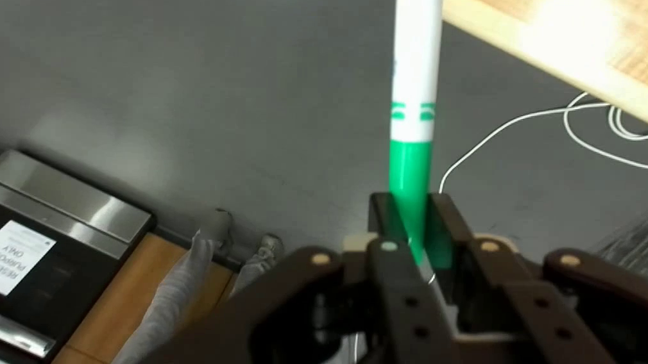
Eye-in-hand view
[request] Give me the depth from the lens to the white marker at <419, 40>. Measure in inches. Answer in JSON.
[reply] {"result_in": 5.7}
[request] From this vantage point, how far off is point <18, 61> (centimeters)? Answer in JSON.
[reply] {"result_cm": 183.0}
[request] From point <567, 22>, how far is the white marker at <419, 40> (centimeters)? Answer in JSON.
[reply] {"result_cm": 16.7}
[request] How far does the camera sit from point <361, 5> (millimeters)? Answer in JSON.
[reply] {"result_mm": 1288}
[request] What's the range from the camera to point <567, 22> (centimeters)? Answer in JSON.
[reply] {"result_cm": 26.3}
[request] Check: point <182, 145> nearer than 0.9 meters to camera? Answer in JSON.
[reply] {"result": false}
